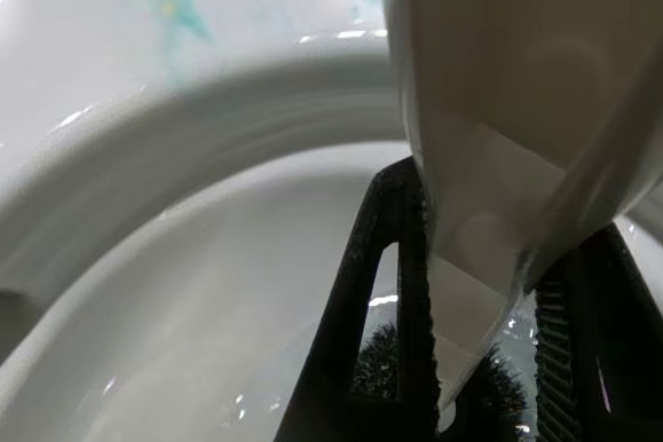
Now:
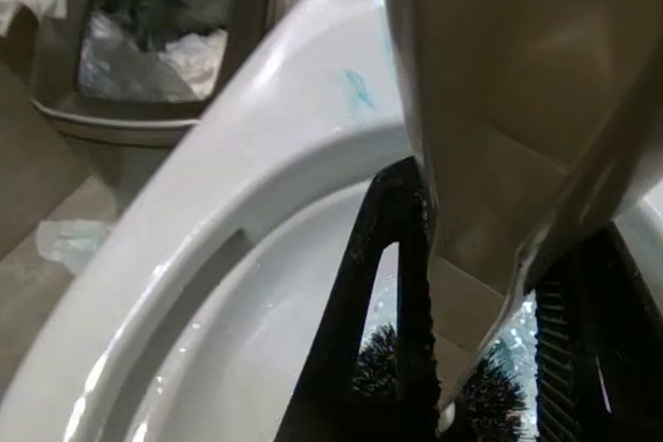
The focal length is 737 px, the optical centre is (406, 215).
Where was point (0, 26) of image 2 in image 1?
out of view
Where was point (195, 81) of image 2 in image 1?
hidden
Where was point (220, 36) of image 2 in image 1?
out of view
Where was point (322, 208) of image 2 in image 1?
[160, 230]
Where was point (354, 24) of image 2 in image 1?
out of view
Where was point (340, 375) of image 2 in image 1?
on the gripper
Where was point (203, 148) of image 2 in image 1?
out of view
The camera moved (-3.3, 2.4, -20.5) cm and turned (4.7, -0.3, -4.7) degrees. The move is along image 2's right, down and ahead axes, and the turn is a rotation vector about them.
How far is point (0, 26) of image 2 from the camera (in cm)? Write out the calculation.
Match in image 1: out of view, so can't triangulate
Depth ≈ 60.3 cm
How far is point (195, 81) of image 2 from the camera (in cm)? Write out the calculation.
Match in image 1: hidden, so can't triangulate
Depth ≈ 67.0 cm
